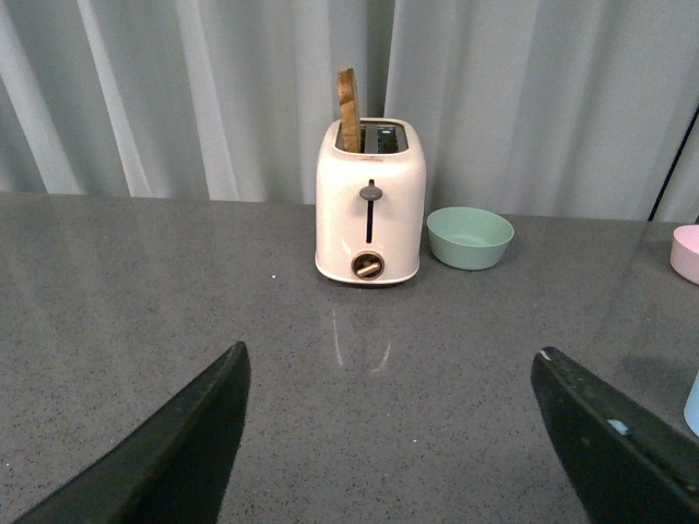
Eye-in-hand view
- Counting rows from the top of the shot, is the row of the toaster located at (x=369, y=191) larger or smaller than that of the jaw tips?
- smaller
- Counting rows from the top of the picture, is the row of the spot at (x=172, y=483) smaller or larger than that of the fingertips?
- larger
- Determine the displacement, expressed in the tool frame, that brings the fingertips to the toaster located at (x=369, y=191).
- 1.3cm to the right; 8.8cm down; 35.4cm forward
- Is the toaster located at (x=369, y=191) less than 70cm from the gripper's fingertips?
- yes
